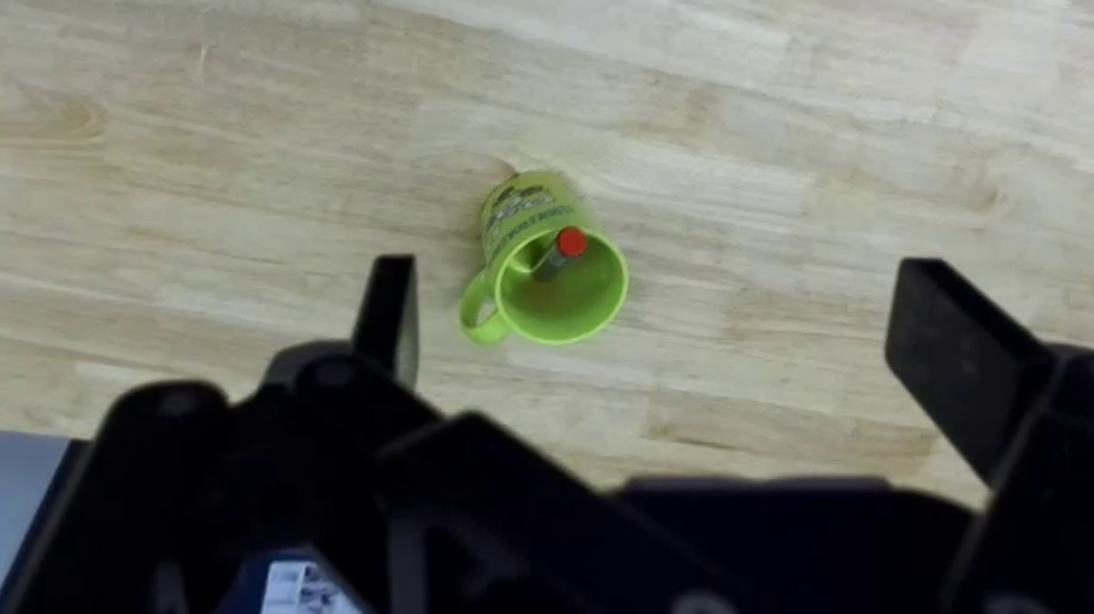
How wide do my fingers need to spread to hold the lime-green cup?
Approx. 8.9 cm.
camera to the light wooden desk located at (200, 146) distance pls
Approx. 58.9 cm.
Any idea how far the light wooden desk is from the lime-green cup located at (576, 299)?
Approx. 27.1 cm.
